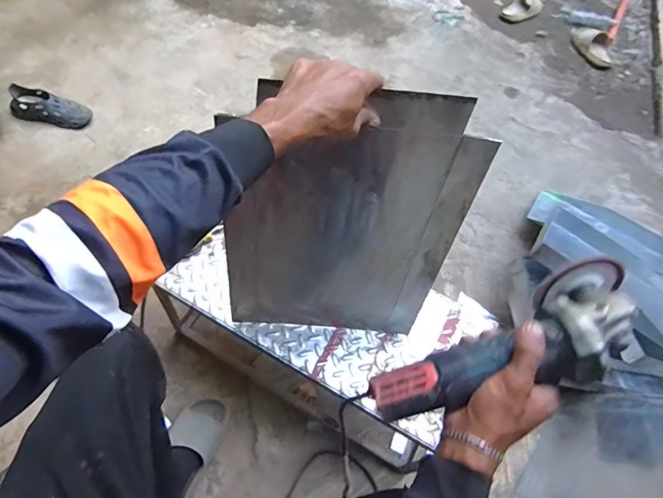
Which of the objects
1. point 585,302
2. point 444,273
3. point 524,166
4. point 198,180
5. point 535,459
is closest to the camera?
point 198,180

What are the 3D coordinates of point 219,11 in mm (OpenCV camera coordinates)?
(-561, -1173, 2010)

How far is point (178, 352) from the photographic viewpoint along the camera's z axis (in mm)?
1055

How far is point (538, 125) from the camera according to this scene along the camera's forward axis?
173.0cm

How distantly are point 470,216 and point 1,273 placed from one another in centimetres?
137.2

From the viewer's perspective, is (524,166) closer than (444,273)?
No

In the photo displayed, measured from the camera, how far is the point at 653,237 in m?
1.514

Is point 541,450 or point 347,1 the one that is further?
point 347,1

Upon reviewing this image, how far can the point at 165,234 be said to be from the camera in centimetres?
31.2

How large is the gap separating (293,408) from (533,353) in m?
0.758

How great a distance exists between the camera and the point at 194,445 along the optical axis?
0.879 meters

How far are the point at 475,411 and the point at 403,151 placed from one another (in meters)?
0.316

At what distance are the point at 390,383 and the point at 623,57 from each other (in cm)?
236.9

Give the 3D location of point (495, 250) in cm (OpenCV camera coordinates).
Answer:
(53.0, 0.5, 138.2)

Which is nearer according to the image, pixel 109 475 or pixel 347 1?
pixel 109 475

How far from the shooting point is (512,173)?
1.525 m

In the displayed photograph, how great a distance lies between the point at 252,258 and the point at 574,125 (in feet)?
5.297

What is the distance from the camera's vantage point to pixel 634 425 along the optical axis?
922mm

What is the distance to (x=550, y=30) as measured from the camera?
2.142m

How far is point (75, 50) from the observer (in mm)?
1709

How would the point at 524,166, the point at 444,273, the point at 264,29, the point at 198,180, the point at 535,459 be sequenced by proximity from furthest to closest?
the point at 264,29 → the point at 524,166 → the point at 444,273 → the point at 535,459 → the point at 198,180

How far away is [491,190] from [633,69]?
4.006 ft

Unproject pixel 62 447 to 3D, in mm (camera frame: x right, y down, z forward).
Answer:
(-313, 231, 457)
